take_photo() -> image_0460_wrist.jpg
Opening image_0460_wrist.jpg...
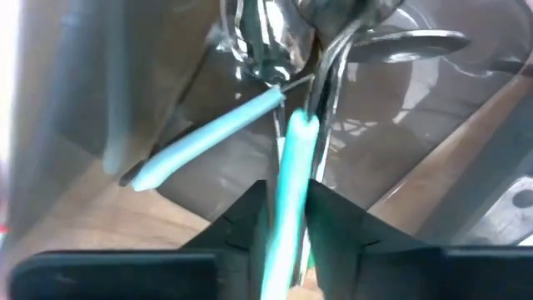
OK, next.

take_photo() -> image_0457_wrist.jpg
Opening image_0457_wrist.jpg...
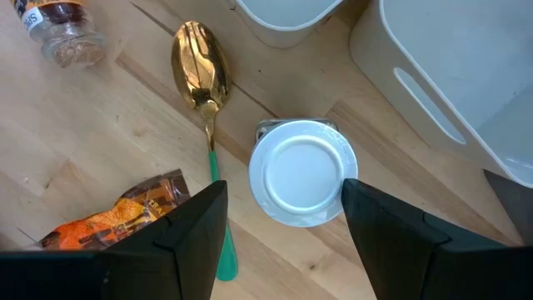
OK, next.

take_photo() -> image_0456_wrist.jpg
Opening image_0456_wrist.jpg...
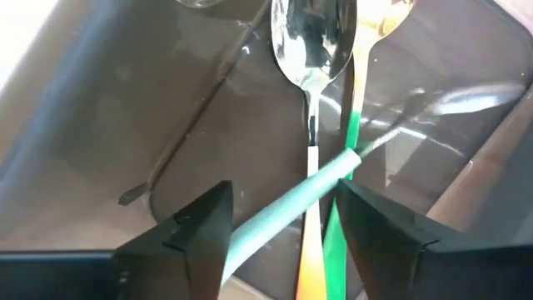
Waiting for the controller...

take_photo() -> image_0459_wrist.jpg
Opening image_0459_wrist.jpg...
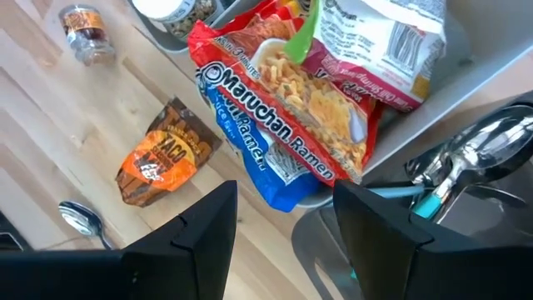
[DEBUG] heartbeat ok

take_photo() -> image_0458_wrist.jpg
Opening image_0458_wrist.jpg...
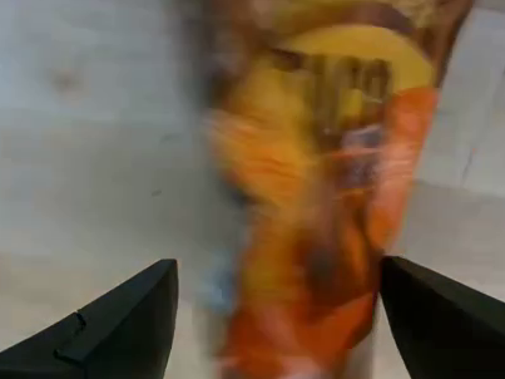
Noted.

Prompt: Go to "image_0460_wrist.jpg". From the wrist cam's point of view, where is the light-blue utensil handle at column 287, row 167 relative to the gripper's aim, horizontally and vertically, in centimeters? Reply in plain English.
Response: Jog 0.2 centimeters left and 1.5 centimeters up.

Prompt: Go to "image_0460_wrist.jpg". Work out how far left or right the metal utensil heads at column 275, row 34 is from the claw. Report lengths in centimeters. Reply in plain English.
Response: Just about 0.7 centimeters left.

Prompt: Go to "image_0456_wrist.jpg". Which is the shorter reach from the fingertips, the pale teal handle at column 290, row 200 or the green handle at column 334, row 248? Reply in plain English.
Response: Looks like the pale teal handle.

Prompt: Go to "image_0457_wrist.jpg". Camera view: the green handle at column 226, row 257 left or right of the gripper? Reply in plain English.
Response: For the green handle at column 226, row 257, it's left.

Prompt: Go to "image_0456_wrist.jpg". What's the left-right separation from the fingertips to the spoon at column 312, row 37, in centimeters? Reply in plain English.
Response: That's 0.9 centimeters right.

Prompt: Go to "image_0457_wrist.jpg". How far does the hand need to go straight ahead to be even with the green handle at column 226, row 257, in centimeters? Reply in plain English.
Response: 8.5 centimeters from the fingertips.

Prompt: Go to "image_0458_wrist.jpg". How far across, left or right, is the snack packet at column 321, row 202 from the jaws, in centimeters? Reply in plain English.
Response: Best guess: 0.6 centimeters right.

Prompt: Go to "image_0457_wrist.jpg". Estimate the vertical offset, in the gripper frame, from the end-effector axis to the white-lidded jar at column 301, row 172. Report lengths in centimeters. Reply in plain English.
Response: About 0.9 centimeters up.

